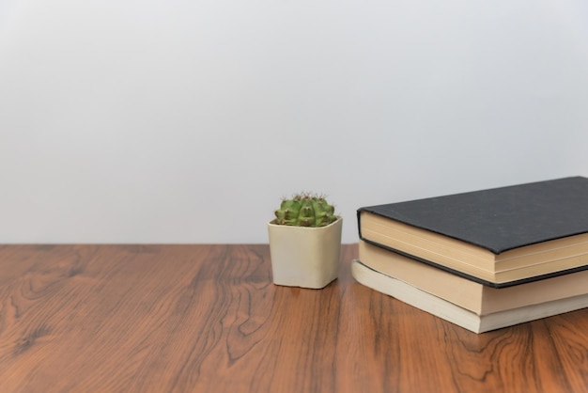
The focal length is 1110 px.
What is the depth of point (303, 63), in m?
1.19
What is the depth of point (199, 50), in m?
1.19
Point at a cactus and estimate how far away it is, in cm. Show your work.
Position in the image: (305, 211)
Endpoints: (274, 212), (333, 211)
Size in pixels = sqrt((333 - 274)^2 + (212 - 211)^2) = 59 px
True size ≈ 5.5 cm
Distance from the camera = focal length * true size / size in pixels = 1110 * 5.5 / 59 = 103.5 cm
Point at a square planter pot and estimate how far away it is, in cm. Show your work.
Position in the image: (304, 254)
Endpoints: (271, 258), (340, 251)
Size in pixels = sqrt((340 - 271)^2 + (258 - 251)^2) = 69 px
True size ≈ 6.5 cm
Distance from the camera = focal length * true size / size in pixels = 1110 * 6.5 / 69 = 104.6 cm
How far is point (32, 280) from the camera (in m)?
1.09
